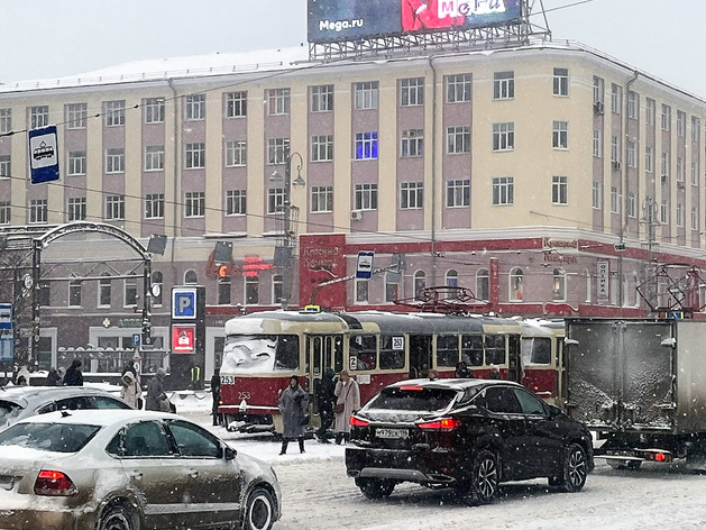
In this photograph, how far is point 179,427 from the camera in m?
13.9

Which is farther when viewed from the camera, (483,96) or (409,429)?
(483,96)

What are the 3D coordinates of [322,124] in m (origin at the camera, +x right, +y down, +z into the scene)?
(-1.52, -7.05, 69.00)

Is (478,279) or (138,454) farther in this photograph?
(478,279)

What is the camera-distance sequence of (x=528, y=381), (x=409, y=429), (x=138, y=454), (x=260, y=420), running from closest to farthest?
(x=138, y=454) → (x=409, y=429) → (x=260, y=420) → (x=528, y=381)

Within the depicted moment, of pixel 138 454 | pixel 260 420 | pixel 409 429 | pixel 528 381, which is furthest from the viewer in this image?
pixel 528 381

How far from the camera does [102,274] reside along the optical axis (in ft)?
238

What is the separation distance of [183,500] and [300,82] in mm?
57119

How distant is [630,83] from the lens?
6981cm

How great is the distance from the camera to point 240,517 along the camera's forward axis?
47.4ft

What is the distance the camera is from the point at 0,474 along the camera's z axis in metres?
12.4

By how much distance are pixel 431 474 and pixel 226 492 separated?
3.84 m

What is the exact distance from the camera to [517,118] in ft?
214

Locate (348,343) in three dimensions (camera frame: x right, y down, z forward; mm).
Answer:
(-104, 1804, 31859)

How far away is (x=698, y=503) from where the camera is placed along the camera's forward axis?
18.0m

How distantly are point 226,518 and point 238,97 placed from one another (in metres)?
58.1

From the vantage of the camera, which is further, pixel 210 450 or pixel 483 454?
pixel 483 454

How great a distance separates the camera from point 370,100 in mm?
68188

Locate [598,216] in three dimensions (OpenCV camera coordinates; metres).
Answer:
(11.94, -2.37, 66.94)

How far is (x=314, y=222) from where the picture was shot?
68875mm

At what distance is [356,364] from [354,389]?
4.72 meters

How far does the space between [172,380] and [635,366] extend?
29492 millimetres

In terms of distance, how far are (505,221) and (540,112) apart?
5381mm
